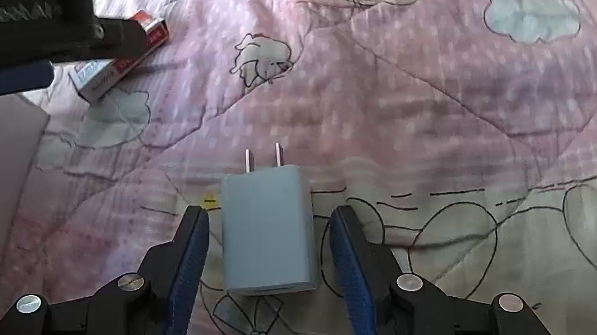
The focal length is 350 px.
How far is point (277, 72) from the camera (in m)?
0.170
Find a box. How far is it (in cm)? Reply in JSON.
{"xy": [93, 77], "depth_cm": 20.1}
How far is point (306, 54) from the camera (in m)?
0.168
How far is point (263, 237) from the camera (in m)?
0.110
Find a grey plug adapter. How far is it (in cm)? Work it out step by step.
Pixel: (268, 229)
Edge pixels: (222, 221), (312, 216)
Size in pixels = √((312 − 222)² + (221 − 216)²) = 90 px
Physical size ≈ 3.0 cm
Depth = focal length × physical size / size in pixels = 350 × 3.0 / 90 = 11.7 cm
